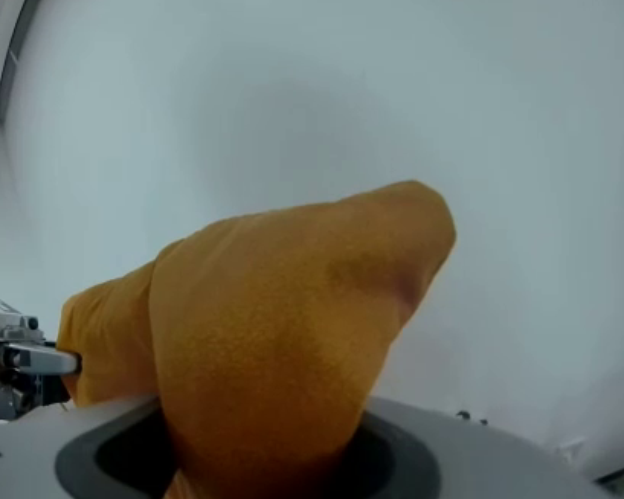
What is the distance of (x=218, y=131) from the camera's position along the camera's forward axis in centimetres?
36.8

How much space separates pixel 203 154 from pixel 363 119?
0.281 m

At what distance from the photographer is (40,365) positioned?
110mm

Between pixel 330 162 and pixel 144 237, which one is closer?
pixel 330 162

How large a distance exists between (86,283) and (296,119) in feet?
3.318

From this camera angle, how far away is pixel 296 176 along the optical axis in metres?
0.357

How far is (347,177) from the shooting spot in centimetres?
34.0

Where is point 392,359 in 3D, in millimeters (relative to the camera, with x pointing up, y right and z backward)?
(-188, 151, -389)

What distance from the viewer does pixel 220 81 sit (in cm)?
34.1

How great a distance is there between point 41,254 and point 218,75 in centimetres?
157.1

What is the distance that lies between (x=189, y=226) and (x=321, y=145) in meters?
0.305

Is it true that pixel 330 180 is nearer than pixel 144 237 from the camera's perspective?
Yes

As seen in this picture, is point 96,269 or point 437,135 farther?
point 96,269

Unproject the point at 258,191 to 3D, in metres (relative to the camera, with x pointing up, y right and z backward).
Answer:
(0.100, -0.087, -0.380)

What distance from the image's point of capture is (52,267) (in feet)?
2.523

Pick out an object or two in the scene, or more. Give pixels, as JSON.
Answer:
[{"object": "pillow", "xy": [281, 345]}]

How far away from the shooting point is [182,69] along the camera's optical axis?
34.8 cm

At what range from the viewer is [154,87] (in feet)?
1.216
